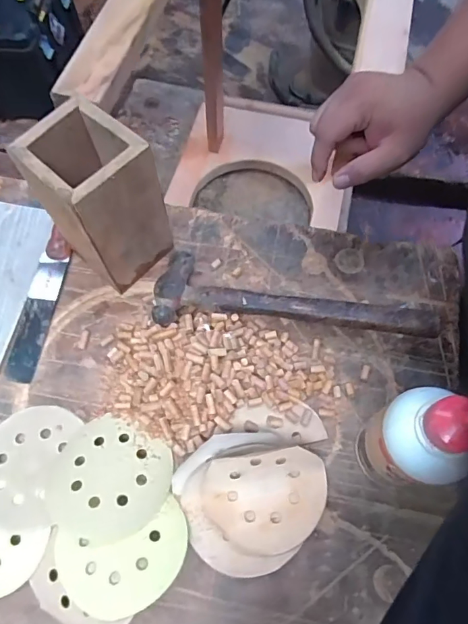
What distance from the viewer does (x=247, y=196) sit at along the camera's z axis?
1.004 m

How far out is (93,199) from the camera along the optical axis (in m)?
0.378

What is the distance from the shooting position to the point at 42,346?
19.81 inches

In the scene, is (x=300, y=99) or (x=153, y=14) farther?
(x=300, y=99)

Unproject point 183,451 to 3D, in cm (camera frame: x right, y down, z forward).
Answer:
(-5.1, 14.2, 45.5)

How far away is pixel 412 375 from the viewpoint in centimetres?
48.8

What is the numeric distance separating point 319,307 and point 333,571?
25.4 cm

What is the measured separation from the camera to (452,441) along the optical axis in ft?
0.960

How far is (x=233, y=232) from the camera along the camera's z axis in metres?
0.559

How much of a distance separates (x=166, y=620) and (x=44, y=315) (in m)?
0.334

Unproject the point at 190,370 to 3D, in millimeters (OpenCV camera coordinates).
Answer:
(-45, 60, 464)

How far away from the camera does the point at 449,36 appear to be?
0.398m

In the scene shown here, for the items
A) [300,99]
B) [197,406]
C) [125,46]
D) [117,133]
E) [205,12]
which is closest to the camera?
[117,133]

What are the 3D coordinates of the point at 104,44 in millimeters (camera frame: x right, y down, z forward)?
(-151, -312, 520)

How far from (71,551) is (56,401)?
0.491 feet

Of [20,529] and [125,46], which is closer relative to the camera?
[20,529]

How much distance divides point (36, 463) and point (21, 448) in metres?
0.024

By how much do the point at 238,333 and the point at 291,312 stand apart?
0.204 feet

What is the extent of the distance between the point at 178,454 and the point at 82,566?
12.6 cm

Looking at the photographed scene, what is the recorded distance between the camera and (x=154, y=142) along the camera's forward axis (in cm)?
105.9

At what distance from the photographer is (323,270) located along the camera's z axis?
0.541m

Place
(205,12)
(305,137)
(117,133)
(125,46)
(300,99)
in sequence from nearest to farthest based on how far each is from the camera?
(117,133)
(125,46)
(205,12)
(305,137)
(300,99)

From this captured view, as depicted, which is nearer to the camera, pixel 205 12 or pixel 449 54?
pixel 449 54
